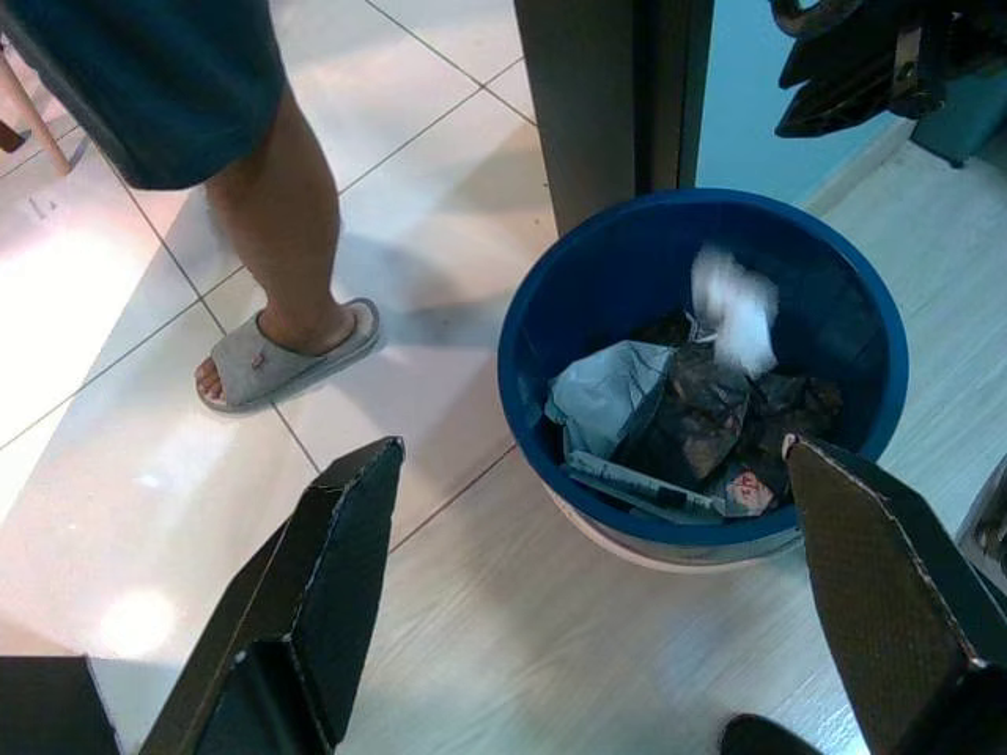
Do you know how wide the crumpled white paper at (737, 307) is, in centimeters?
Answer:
Roughly 7.8 centimeters.
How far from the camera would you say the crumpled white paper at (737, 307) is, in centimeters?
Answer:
Close to 57.5 centimeters.
